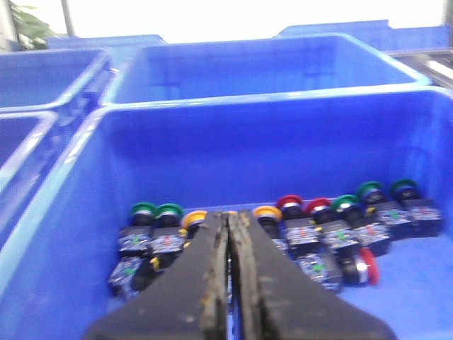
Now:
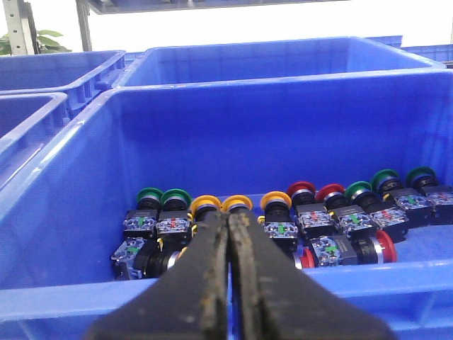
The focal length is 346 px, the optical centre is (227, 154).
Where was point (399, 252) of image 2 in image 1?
[382, 267]
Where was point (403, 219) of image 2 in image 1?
[385, 236]
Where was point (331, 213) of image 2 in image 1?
[319, 228]
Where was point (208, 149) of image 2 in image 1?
[199, 164]
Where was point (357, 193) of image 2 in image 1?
[343, 206]
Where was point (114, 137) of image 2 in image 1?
[106, 157]
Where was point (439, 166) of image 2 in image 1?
[422, 178]
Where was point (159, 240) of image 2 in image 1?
[154, 260]
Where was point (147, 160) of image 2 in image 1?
[139, 175]
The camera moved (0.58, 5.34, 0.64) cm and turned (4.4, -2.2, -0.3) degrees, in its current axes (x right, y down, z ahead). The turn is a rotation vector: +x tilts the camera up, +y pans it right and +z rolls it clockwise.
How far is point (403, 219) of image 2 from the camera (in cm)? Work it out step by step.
Same point in image 1: (385, 236)
Lens distortion: small
With the camera's turn undone = (385, 236) rotated by (-4.4, 2.2, 0.3) degrees = (405, 267)
Disparity in y = 267 - 219 = 48 px
Pixels from centre = 267 - 154 = 113 px
Depth = (focal length * move down - pixels from centre * move ahead) / disparity = (346 * 5.34 - 113 * 0.64) / 48 = (1847.64 - 72.32) / 48 = 1775.32 / 48 = 37.0 cm
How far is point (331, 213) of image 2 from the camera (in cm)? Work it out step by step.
Same point in image 1: (319, 228)
Lens distortion: small
With the camera's turn undone = (319, 228) rotated by (-4.4, 2.2, 0.3) degrees = (335, 258)
Disparity in y = 258 - 213 = 45 px
Pixels from centre = 258 - 154 = 104 px
Depth = (focal length * move down - pixels from centre * move ahead) / disparity = (346 * 5.34 - 104 * 0.64) / 45 = (1847.64 - 66.56) / 45 = 1781.08 / 45 = 39.6 cm
